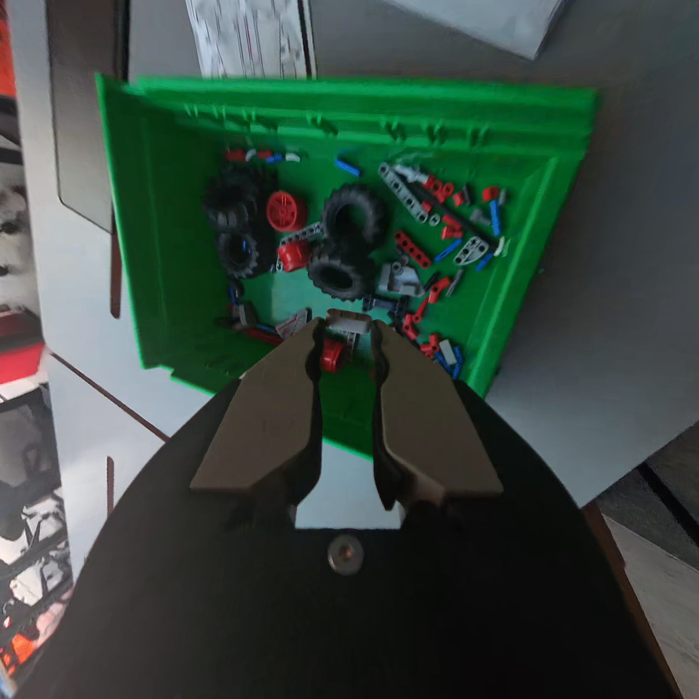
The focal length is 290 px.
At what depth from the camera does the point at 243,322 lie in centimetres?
31.7

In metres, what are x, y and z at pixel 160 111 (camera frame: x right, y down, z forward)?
(-0.138, -0.173, 0.213)

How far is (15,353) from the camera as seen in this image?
1810 millimetres

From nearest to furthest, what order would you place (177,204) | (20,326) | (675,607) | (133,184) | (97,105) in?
(133,184), (177,204), (97,105), (675,607), (20,326)

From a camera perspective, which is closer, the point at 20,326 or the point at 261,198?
the point at 261,198

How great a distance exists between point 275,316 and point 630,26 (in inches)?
12.65

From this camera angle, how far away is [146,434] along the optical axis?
491mm

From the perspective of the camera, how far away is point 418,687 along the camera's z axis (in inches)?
1.48

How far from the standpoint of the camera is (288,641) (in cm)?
4.1

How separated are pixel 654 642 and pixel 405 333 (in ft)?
2.978

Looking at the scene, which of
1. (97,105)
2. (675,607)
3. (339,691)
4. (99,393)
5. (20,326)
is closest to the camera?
(339,691)

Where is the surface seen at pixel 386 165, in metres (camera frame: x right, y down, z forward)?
(0.028, -0.141, 0.225)

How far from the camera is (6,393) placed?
2247 mm

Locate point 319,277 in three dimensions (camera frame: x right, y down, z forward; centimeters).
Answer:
(-2.5, -6.1, 24.8)

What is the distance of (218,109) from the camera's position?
0.623 feet

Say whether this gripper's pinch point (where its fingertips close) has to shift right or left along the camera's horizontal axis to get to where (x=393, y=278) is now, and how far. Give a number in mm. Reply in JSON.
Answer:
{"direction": "right", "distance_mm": 39}

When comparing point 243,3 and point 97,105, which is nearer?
point 243,3

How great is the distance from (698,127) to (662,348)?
0.136 m

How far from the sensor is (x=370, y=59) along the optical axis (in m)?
0.216

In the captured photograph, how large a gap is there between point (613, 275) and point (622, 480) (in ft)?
3.638

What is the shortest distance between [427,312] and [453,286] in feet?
0.105

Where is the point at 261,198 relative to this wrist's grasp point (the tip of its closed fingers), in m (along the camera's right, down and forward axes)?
(-0.076, -0.115, 0.101)

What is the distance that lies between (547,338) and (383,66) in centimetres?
24.1

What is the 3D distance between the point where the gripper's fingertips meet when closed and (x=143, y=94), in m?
0.203

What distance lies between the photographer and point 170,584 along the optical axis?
0.151 feet

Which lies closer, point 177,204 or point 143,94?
point 143,94

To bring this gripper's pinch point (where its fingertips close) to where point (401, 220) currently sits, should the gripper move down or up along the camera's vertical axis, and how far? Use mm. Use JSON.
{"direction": "up", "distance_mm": 92}
